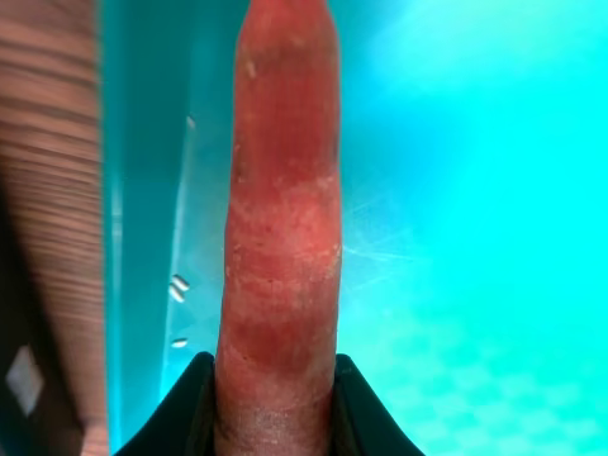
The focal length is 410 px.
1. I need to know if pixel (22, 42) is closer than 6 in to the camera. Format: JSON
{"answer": true}
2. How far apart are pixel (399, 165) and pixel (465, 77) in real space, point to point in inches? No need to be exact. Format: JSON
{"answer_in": 1}
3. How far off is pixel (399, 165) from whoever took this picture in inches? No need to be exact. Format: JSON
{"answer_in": 4}
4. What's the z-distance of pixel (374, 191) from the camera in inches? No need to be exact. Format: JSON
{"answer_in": 5}
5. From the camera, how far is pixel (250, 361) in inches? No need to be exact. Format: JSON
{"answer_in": 3}
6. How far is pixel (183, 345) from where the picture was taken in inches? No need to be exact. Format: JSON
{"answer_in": 6}
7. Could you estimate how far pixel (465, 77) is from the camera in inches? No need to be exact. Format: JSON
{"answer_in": 4}
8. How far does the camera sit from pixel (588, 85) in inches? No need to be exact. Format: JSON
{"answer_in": 4}
